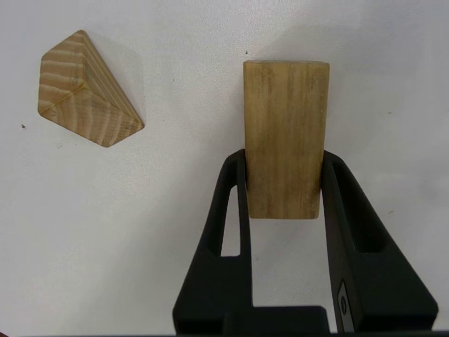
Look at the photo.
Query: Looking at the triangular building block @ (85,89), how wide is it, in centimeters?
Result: About 3.2 centimeters
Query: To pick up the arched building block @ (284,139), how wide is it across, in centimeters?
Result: About 2.9 centimeters
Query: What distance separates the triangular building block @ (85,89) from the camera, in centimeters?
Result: About 11.6 centimeters
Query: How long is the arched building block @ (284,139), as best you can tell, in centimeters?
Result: About 6.0 centimeters
